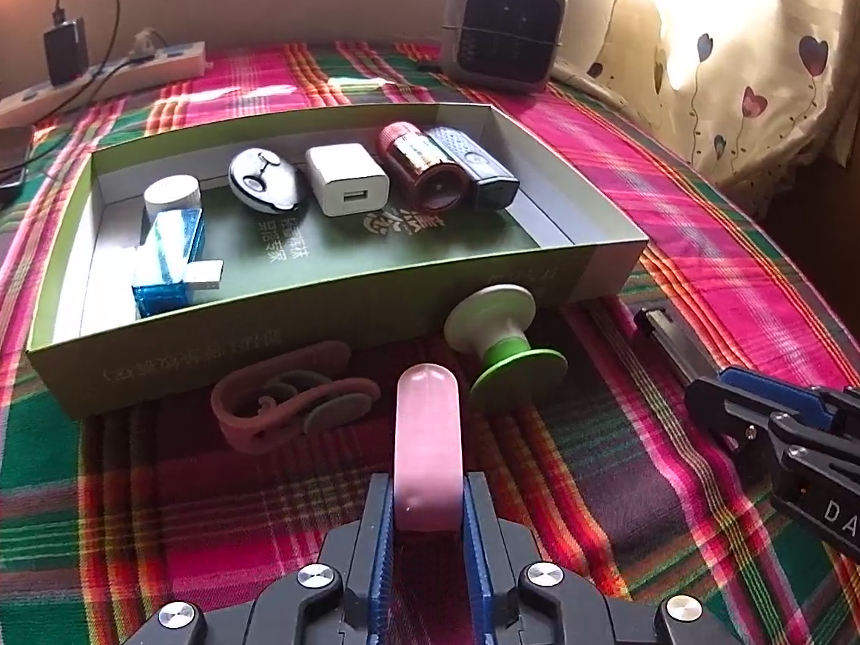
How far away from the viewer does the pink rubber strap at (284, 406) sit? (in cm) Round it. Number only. 12
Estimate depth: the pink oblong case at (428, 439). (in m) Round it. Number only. 0.12
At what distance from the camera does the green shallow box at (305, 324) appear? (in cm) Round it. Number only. 13
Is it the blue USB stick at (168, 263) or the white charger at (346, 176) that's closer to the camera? blue USB stick
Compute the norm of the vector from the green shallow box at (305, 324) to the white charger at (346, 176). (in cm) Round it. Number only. 9
